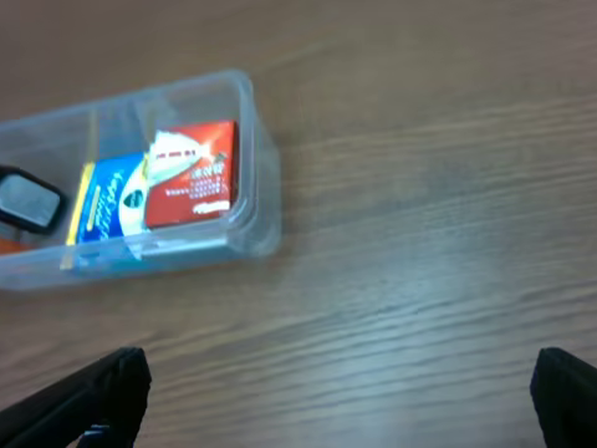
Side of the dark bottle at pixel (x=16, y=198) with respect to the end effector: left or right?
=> For the dark bottle at pixel (x=16, y=198), it's left.
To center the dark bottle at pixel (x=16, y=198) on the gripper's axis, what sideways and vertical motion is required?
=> Shift 0.304 m left and 0.066 m down.
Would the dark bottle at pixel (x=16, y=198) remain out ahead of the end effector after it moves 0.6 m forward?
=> no
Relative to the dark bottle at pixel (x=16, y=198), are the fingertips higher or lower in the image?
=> The fingertips are lower in the image.
